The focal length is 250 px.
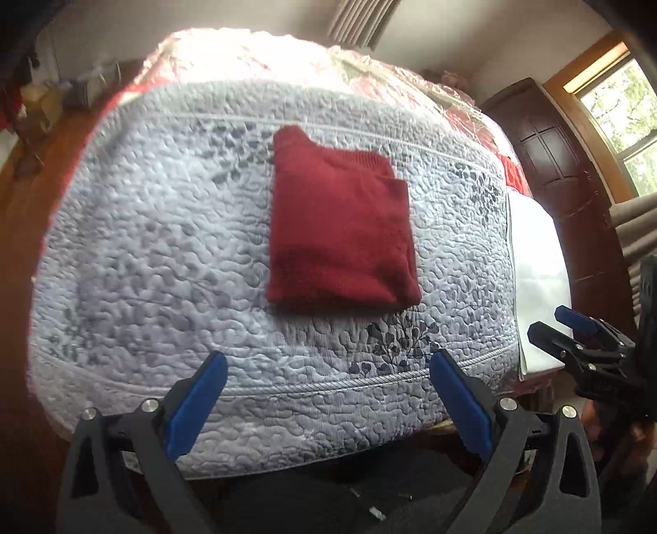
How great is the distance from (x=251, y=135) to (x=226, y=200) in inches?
5.78

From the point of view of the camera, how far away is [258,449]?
294 millimetres

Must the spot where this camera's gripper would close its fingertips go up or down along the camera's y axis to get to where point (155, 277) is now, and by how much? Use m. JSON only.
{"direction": "up", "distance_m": 0.037}

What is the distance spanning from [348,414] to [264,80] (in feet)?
2.22

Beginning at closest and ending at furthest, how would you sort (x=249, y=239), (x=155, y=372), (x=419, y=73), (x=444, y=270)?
1. (x=155, y=372)
2. (x=249, y=239)
3. (x=444, y=270)
4. (x=419, y=73)

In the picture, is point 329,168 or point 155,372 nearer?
point 155,372

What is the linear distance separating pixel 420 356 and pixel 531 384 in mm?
526

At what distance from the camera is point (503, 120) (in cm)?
107.5

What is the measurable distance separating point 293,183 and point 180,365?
0.946ft

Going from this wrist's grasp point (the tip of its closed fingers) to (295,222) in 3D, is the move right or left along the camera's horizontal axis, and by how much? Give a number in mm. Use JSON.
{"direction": "left", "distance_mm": 42}

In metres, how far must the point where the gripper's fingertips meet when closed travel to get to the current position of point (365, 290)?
0.21

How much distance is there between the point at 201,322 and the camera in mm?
291

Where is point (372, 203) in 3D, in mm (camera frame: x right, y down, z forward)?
(67, -117, 371)

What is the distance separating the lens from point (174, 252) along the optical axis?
29.1cm

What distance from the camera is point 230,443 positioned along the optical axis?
0.28 meters

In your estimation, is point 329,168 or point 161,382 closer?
point 161,382

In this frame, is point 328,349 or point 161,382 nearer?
point 161,382

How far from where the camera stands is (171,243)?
0.29m

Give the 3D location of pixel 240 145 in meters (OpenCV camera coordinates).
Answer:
(-0.154, -0.235, 0.377)

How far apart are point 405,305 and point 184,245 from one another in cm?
32.7

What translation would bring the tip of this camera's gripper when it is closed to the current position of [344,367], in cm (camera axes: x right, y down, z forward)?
(2.4, 9.5, 22.6)

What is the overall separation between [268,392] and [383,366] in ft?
0.59

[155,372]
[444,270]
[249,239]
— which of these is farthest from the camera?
[444,270]

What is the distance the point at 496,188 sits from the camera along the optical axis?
55.6 centimetres

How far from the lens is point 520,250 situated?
594mm

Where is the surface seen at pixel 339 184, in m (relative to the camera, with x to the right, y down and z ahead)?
(0.017, -0.142, 0.359)

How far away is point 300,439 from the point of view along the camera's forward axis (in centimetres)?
31.6
